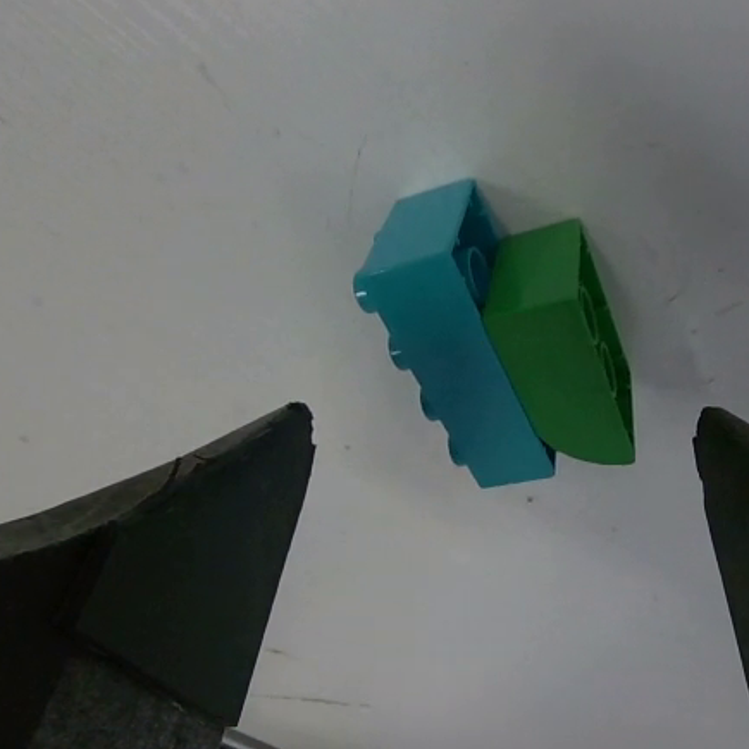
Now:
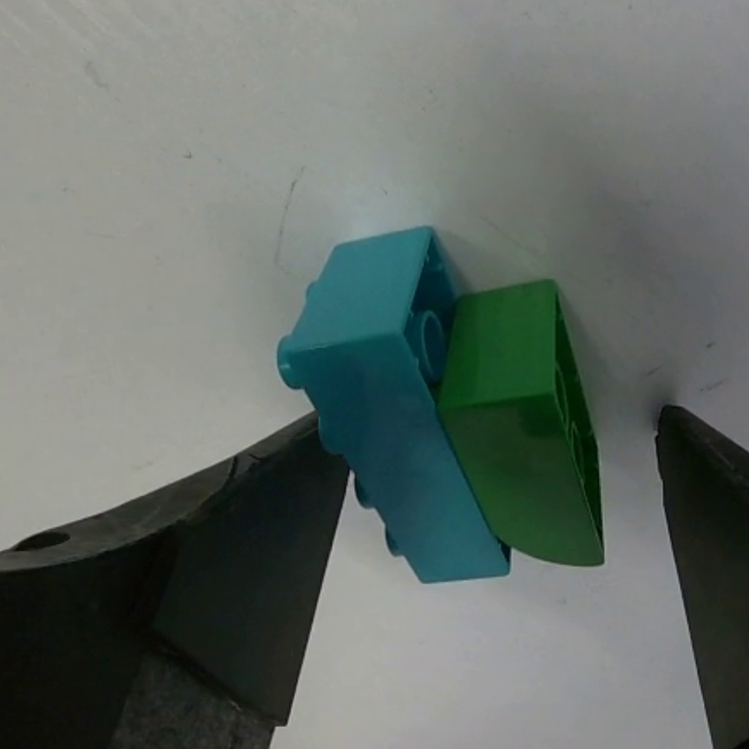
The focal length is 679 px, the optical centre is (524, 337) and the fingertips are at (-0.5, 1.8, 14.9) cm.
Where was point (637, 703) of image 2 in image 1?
[690, 633]
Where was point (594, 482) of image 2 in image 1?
[627, 400]
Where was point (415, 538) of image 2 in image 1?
[474, 445]
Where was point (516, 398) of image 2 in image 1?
[545, 305]
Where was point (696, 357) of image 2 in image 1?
[711, 282]
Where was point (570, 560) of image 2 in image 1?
[606, 459]
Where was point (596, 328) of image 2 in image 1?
[621, 261]
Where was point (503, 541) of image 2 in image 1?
[548, 444]
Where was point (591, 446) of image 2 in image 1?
[623, 370]
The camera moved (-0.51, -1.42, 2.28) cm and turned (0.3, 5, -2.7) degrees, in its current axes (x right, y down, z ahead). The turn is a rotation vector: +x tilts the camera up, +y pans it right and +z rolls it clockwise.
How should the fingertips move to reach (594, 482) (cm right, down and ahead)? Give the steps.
In image 1: (627, 400)
Lens distortion: small
Corrected for the turn = (627, 400) rotated by (-0.3, -5, 2.7) degrees = (564, 406)
Parallax in y = 406 - 482 = -76 px
Pixels from centre = 406 - 337 = 69 px
Depth = (focal length * move down - pixels from centre * move ahead) / parallax = (679 * (-1.42) - 69 * 2.28) / (-76) = (-964.18 - 157.32) / (-76) = -1121.5 / (-76) = 14.8 cm
Right of the camera = (x - centre x) * depth / focal length = (594 - 524) * 14.8 / 679 = 1.5 cm
Down from the camera = (y - centre y) * depth / focal length = (482 - 337) * 14.8 / 679 = 3.2 cm
Offset = (right, down, depth) - fingertips = (1.5, 3.2, 14.8) - (-0.5, 1.8, 14.9) = (2.0, 1.4, -0.1) cm
Between the fingers? maybe
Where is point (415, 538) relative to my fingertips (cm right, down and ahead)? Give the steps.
In image 1: (474, 445)
Lens distortion: small
Corrected for the turn = (474, 445) rotated by (-0.3, -5, 2.7) degrees = (409, 446)
Parallax in y = 446 - 538 = -92 px
Pixels from centre = 446 - 337 = 109 px
Depth = (focal length * move down - pixels from centre * move ahead) / parallax = (679 * (-1.42) - 109 * 2.28) / (-92) = (-964.18 - 248.52) / (-92) = -1212.7 / (-92) = 13.2 cm
Right of the camera = (x - centre x) * depth / focal length = (415 - 524) * 13.2 / 679 = -2.1 cm
Down from the camera = (y - centre y) * depth / focal length = (538 - 337) * 13.2 / 679 = 3.9 cm
Offset = (right, down, depth) - fingertips = (-2.1, 3.9, 13.2) - (-0.5, 1.8, 14.9) = (-1.6, 2.1, -1.7) cm
Between the fingers? maybe
